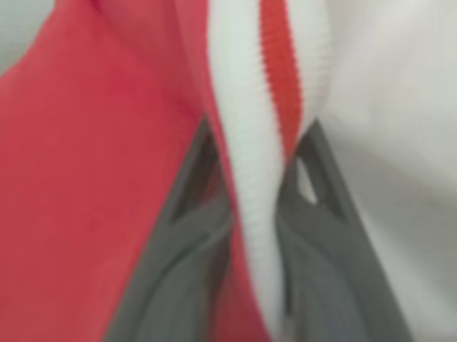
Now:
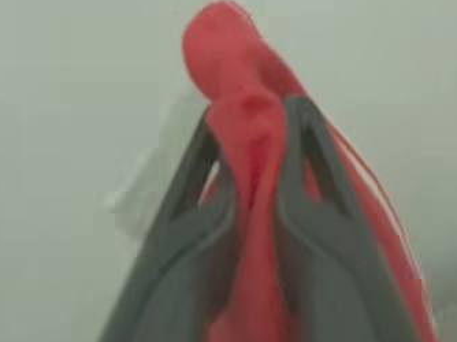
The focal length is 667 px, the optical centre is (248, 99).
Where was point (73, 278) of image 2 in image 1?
out of view
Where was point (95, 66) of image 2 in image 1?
out of view
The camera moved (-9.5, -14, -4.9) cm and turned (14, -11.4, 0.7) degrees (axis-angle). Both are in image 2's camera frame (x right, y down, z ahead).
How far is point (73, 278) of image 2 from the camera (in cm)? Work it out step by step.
In image 1: out of view, so can't triangulate
Depth ≈ 46.4 cm
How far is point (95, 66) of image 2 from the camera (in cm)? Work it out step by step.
In image 1: out of view, so can't triangulate
Depth ≈ 42.2 cm
